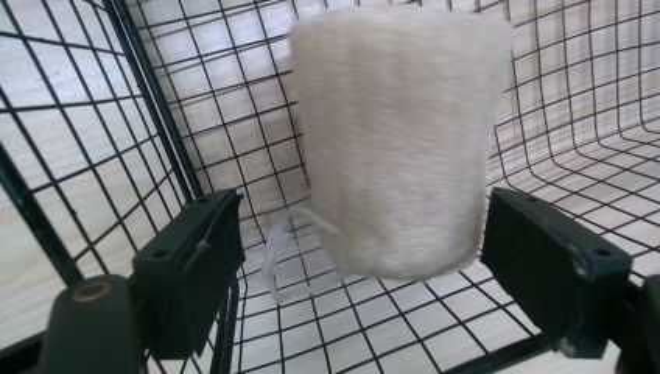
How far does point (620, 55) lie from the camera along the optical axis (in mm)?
161

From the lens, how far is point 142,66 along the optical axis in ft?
0.40

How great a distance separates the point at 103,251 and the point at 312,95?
0.375 ft

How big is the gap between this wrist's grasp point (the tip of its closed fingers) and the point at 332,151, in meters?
0.03

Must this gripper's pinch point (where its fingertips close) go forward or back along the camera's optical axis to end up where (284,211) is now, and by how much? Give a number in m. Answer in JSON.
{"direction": "forward", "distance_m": 0.036}

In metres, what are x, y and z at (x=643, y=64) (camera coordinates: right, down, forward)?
(0.154, -0.060, 0.166)

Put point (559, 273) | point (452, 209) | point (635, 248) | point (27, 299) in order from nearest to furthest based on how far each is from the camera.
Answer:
point (559, 273)
point (452, 209)
point (27, 299)
point (635, 248)

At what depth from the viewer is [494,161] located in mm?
164

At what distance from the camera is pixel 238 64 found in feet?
0.43

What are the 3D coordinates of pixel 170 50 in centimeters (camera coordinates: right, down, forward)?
(-5.9, -5.0, 12.4)

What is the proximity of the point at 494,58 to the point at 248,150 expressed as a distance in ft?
0.31

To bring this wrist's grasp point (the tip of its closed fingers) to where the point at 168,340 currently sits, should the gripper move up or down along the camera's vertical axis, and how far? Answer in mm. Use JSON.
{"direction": "down", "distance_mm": 22}

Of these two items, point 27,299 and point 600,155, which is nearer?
point 27,299

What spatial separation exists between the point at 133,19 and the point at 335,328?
0.16m

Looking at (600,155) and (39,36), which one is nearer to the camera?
(39,36)

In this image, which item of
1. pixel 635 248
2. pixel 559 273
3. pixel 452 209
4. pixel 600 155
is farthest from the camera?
pixel 635 248

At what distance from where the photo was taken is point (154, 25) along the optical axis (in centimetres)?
11.8

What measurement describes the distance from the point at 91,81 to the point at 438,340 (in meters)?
0.20

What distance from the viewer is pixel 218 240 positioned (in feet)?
0.26

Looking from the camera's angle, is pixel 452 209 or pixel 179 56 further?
pixel 179 56

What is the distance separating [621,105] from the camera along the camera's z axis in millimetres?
168

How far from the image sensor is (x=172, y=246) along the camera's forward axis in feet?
0.21

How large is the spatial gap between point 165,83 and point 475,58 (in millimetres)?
107

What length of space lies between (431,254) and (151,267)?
70 mm

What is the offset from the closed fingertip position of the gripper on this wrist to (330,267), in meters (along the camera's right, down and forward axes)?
(-0.009, 0.031, 0.049)

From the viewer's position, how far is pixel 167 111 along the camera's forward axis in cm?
12.7

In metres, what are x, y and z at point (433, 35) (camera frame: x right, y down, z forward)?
(0.023, -0.034, 0.075)
